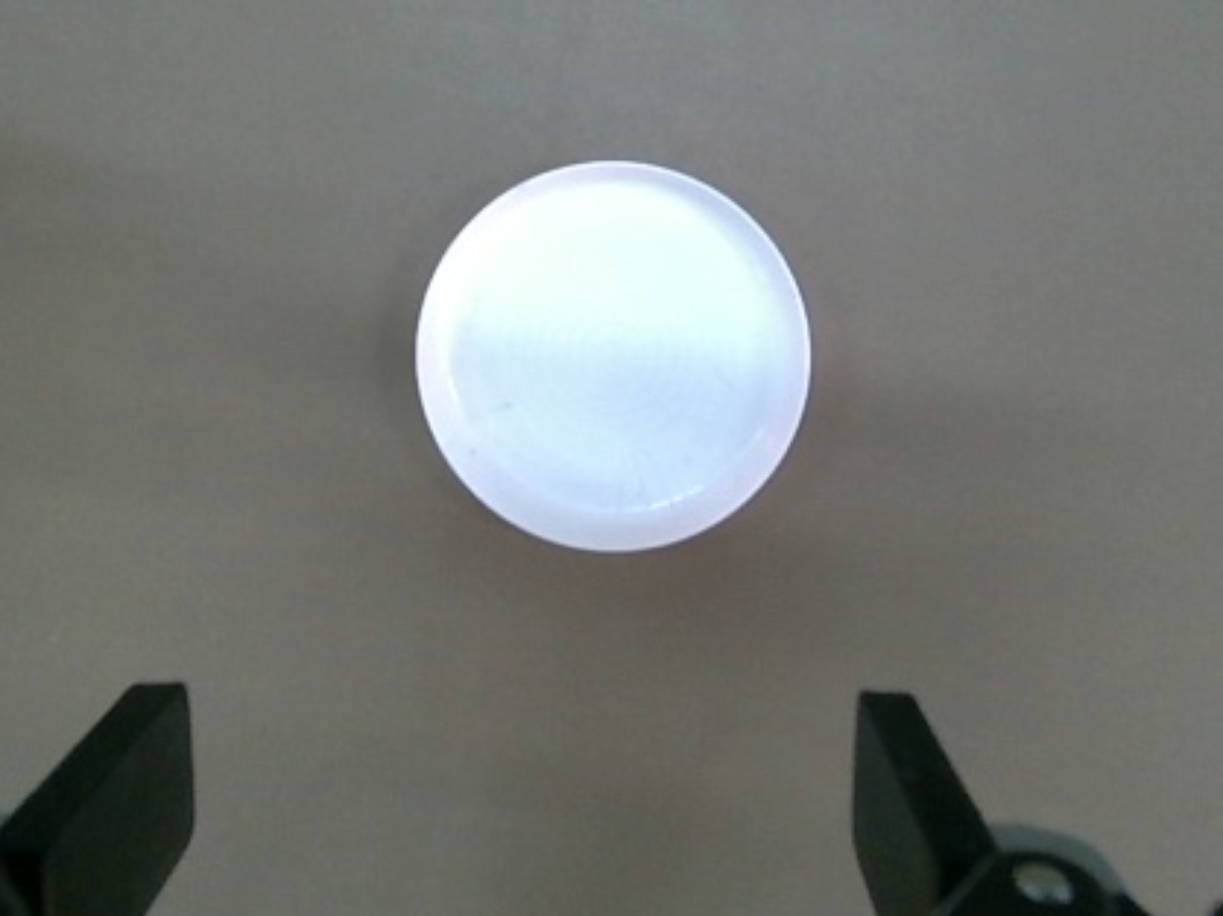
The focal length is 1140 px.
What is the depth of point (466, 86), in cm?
54.4
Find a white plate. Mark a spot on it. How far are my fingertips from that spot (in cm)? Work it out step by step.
Where the fingertips would meet: pixel (532, 718), depth ~ 16.4 cm
White plate: pixel (610, 323), depth ~ 54.5 cm
Forward = object depth - fingertip depth = 54.5 - 16.4 = 38.1 cm
Right of the fingertips ~ 1.2 cm
Down from the fingertips ~ -5.1 cm
Distance = sqrt(forward**2 + right**2 + down**2) = sqrt(38.1**2 + 1.2**2 + (-5.1)**2) = 38.5 cm
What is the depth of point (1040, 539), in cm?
55.2
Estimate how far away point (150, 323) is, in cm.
56.3
